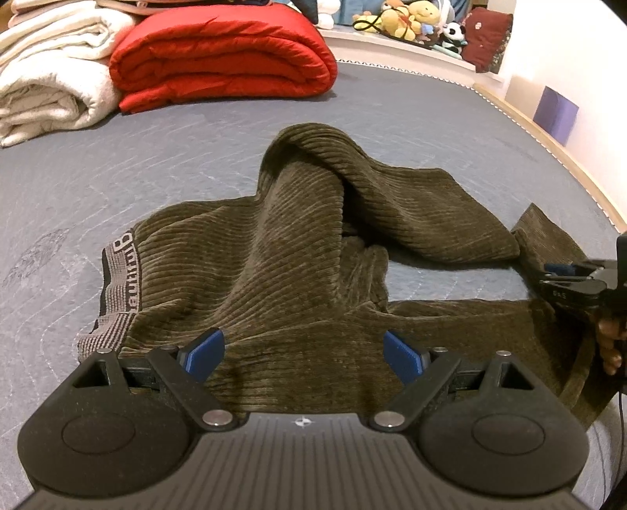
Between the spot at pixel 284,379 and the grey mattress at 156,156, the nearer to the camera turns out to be the spot at pixel 284,379.
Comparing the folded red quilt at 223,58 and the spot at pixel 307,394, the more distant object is the folded red quilt at 223,58.
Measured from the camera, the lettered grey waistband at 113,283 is 242 mm away.
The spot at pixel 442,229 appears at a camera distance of 330 mm.
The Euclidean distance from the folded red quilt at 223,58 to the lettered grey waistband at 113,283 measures 594 mm.
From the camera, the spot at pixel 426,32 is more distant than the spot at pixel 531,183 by 478 mm.
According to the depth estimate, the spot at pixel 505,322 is 270 mm from the camera.
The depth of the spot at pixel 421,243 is 311 mm.
